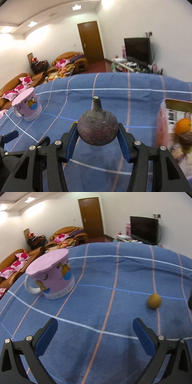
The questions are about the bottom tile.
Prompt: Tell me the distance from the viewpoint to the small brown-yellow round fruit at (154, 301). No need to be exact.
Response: 127 millimeters

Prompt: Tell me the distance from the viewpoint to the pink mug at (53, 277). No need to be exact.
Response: 151 millimeters

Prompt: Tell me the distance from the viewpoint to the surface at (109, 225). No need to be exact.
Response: 2918 millimeters

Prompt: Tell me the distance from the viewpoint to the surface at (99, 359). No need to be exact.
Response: 90 millimeters

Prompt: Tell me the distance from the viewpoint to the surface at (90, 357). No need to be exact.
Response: 94 millimeters

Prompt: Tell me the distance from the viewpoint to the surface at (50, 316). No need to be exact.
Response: 151 millimeters

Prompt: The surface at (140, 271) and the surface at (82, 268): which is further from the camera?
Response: The surface at (82, 268)

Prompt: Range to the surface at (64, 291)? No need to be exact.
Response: 185 millimeters

